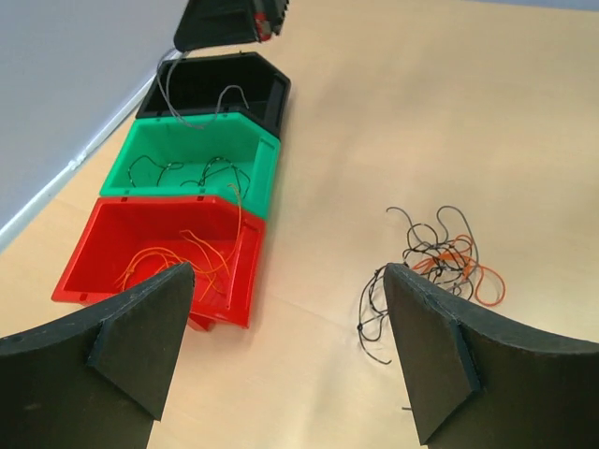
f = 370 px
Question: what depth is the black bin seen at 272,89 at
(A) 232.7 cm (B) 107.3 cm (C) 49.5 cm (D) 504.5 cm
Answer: C

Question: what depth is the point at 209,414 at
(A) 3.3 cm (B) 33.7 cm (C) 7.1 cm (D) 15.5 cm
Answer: B

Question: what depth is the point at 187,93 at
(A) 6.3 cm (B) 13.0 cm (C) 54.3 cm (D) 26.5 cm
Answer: C

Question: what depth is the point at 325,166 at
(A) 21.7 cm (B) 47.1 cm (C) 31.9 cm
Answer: B

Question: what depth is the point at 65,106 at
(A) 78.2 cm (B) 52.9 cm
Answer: B

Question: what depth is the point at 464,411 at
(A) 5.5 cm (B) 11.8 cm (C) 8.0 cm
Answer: C

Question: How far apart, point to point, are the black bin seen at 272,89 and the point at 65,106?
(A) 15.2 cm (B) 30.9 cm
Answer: B

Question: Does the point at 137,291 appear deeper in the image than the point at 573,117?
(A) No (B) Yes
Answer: A

